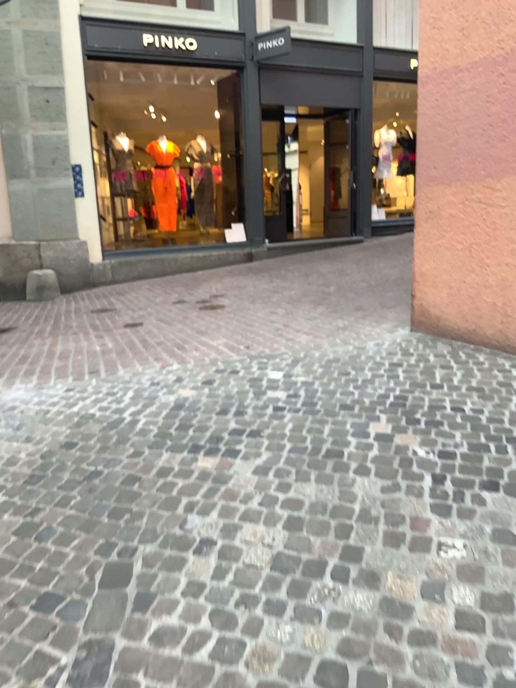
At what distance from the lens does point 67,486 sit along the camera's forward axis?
264cm

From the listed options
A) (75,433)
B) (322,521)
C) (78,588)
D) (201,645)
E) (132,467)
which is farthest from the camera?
(75,433)

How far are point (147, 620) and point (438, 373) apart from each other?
236cm

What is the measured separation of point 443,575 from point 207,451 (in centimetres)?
127

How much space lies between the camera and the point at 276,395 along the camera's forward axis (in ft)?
11.3

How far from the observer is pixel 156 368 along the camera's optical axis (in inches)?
157

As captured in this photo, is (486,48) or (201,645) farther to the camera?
(486,48)

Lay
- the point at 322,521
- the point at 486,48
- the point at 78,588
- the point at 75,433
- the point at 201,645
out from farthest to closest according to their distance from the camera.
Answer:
the point at 486,48
the point at 75,433
the point at 322,521
the point at 78,588
the point at 201,645

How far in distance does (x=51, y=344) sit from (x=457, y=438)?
3335mm

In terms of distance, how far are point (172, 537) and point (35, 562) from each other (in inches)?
20.2

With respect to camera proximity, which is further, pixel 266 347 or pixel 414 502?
pixel 266 347

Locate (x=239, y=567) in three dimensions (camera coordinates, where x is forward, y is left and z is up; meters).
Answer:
(2.08, 0.06, -0.83)

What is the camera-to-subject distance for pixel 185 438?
300 cm

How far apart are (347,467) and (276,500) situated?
388 mm

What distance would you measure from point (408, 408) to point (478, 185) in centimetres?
167

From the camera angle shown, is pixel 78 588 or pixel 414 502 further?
pixel 414 502

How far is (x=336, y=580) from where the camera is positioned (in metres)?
1.99

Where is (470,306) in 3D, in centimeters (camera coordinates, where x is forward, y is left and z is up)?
(403, -148, 21)

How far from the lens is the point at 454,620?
5.88ft

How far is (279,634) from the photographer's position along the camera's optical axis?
1.78 metres

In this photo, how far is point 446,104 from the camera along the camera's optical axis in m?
3.93

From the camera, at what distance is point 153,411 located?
10.9 ft

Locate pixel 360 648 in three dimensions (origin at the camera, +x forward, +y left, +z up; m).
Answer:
(1.72, -0.31, -0.92)
